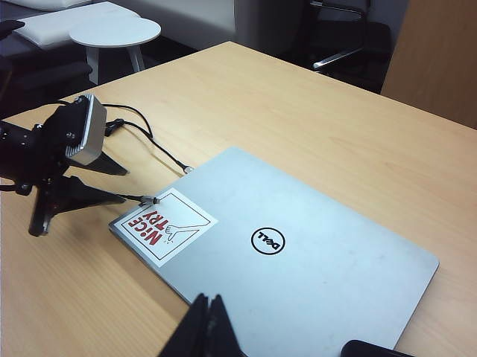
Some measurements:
I need the approach-axis distance from the fingertips to the laptop at (298, 245). (Unit: metres) Round it. -> 0.24 meters in the pointing direction.
how far till the fingertips are even with the sticker at (165, 225)
(Unit: metres) Round it. -> About 0.26 meters along the axis.
To center the gripper on the laptop at (298, 245), go left or right? -> I'm going with right.
What lateral offset separates the sticker at (165, 225) from the gripper's fingertips in metres? Round it. -> Just about 0.09 meters left.
